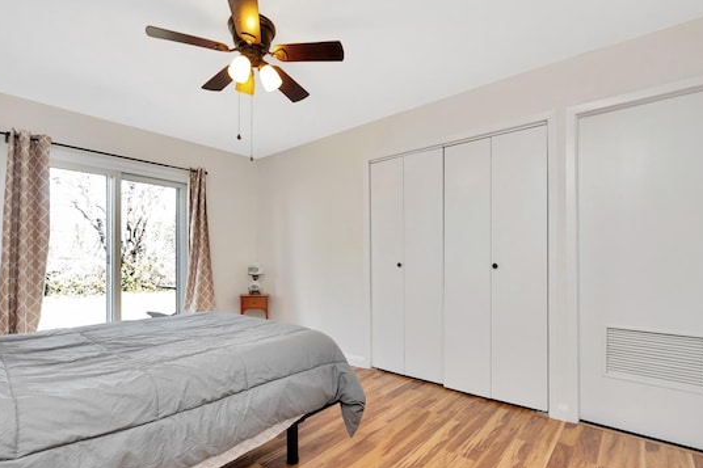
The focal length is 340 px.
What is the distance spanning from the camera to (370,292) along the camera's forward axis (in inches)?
135

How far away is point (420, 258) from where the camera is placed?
3.12 metres

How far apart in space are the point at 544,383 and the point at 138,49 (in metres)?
3.57

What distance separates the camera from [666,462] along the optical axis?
184 centimetres

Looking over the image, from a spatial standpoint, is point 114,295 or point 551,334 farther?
point 114,295

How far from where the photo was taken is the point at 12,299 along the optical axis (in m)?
2.65

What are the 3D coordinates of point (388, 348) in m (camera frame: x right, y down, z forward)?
(0.36, 1.12, 3.29)

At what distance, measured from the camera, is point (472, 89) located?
2.87 meters

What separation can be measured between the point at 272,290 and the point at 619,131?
12.2 ft

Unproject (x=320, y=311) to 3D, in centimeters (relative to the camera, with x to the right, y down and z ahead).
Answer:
(-36, 89, 385)

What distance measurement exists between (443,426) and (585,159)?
6.70ft

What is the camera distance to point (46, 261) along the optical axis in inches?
111

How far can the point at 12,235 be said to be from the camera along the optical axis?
2685 mm

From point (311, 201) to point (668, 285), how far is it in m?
3.10

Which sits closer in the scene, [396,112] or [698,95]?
[698,95]

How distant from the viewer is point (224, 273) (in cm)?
421

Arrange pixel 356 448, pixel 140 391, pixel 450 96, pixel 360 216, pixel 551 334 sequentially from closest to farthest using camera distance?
pixel 140 391 → pixel 356 448 → pixel 551 334 → pixel 450 96 → pixel 360 216

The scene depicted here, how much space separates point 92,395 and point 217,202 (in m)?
3.39

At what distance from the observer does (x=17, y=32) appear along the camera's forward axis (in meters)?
2.04

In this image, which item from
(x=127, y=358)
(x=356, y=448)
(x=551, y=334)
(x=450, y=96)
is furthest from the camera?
(x=450, y=96)

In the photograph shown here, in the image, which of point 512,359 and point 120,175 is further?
point 120,175

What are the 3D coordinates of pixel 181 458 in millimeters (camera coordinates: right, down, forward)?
(-601, 795, 1156)

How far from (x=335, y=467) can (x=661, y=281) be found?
2.21 meters
